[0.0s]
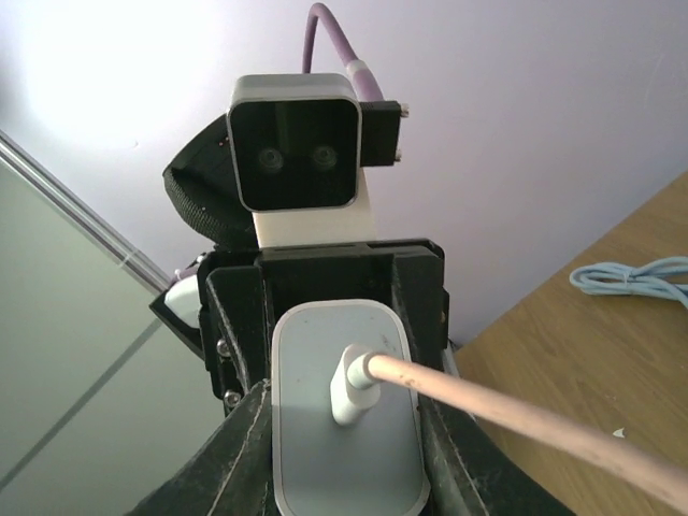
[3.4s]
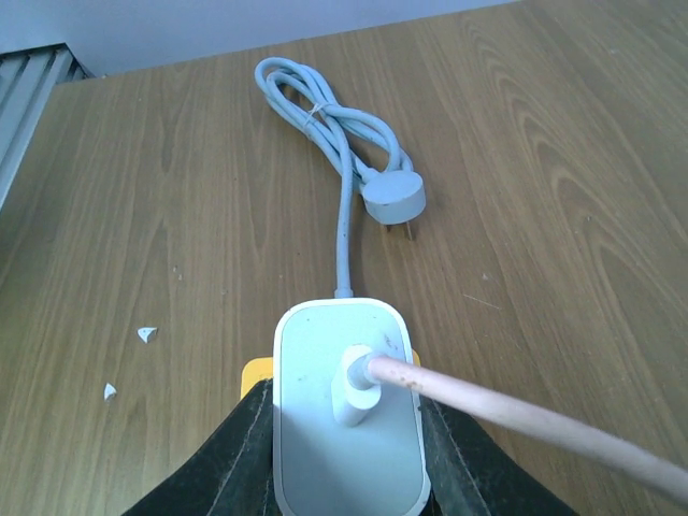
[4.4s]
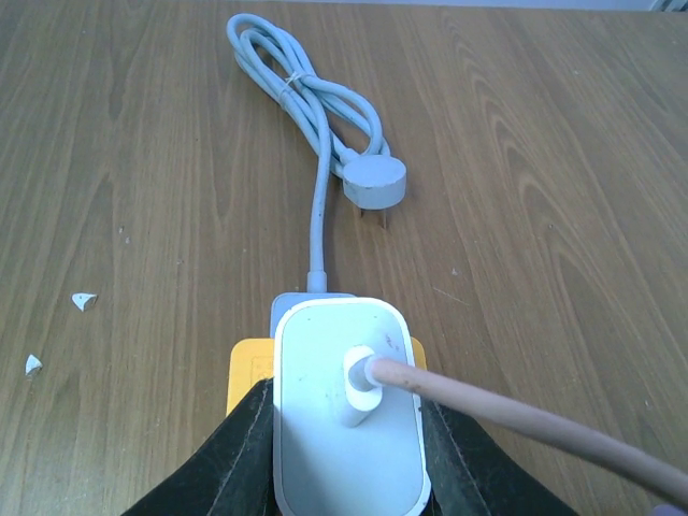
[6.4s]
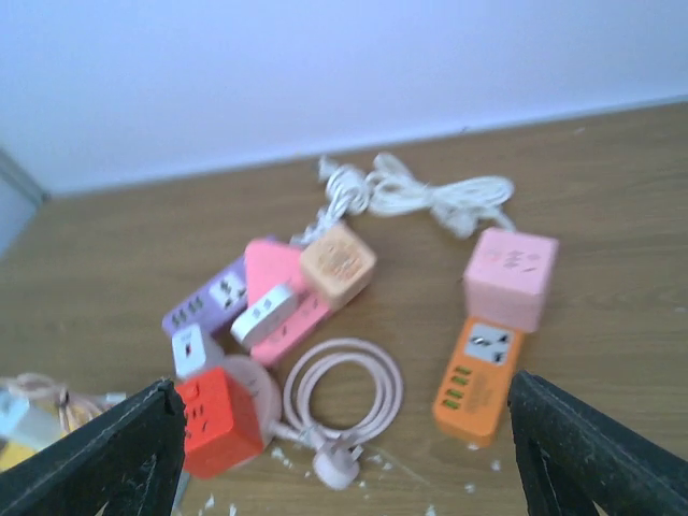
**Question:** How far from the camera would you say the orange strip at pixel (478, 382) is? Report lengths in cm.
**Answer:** 34.4

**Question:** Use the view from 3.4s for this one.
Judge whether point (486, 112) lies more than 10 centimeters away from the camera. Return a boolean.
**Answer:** true

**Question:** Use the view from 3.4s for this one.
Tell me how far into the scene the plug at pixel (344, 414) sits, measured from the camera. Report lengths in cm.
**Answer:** 7.4

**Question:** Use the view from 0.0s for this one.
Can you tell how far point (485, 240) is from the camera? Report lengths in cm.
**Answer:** 68.7

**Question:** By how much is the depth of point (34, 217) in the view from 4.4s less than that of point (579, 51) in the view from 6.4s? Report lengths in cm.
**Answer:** 29.3

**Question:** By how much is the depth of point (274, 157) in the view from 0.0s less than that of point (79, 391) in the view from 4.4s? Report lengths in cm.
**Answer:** 4.8

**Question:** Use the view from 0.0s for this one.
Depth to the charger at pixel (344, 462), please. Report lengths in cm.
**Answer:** 7.5

